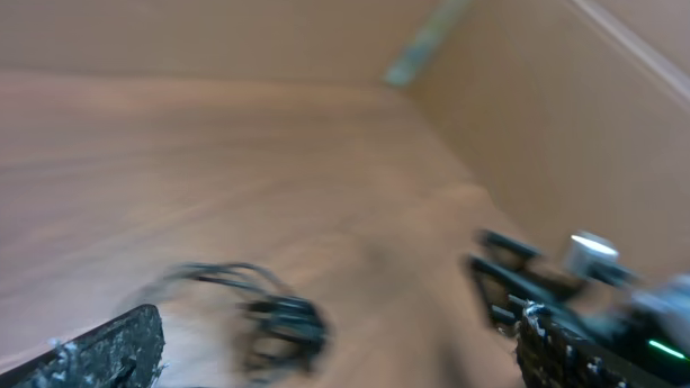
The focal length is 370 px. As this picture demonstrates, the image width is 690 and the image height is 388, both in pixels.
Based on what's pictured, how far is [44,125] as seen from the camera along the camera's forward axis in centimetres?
44.9

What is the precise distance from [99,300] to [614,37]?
1008 millimetres

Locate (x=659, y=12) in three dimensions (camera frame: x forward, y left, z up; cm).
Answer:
(71.5, -61.5, 35.5)

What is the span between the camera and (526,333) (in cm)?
9.2

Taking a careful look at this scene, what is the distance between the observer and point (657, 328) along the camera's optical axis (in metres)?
0.343

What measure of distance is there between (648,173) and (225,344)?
0.879 meters

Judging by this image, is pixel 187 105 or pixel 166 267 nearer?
pixel 166 267

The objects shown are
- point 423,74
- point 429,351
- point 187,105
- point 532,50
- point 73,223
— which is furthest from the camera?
point 423,74

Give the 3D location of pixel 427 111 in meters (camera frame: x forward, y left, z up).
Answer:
(1.084, -0.243, 0.243)

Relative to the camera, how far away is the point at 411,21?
35.12 inches

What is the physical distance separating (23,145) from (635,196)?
3.506 ft

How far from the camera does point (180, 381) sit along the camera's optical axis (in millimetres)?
357

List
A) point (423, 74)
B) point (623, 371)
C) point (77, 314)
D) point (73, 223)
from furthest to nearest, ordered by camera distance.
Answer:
point (423, 74), point (73, 223), point (77, 314), point (623, 371)

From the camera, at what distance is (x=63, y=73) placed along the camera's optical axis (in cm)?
51.3

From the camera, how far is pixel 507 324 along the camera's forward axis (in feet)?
1.209

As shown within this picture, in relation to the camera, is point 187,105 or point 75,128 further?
point 187,105

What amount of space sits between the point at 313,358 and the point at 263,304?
0.293 feet

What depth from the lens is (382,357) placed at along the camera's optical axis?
494 millimetres

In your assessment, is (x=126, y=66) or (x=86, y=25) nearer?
(x=86, y=25)

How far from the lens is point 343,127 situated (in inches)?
31.70

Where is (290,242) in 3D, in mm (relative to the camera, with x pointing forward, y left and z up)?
(536, 79, -71)

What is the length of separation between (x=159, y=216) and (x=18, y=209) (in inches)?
5.28

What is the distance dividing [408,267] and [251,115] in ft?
1.282
